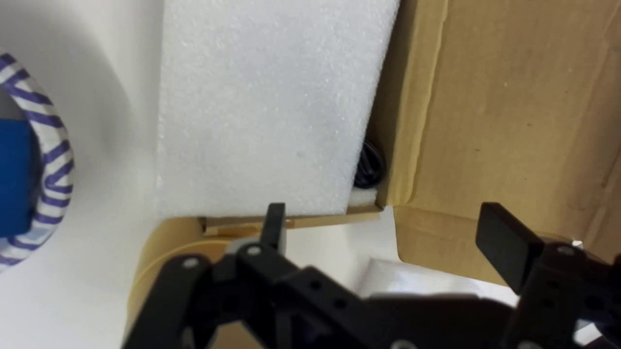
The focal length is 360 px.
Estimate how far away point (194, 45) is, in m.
0.168
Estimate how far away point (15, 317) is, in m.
0.252
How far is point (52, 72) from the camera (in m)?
0.199
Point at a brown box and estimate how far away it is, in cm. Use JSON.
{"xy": [509, 121], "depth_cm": 21.7}
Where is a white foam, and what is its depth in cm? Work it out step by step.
Position in the image: (272, 102)
Edge pixels: (159, 109), (370, 109)
Size in the image = 370 - 159 = 211 px
Physical size ≈ 11.5 cm
Distance = focal length * physical size / size in the image = 360 * 11.5 / 211 = 19.6 cm
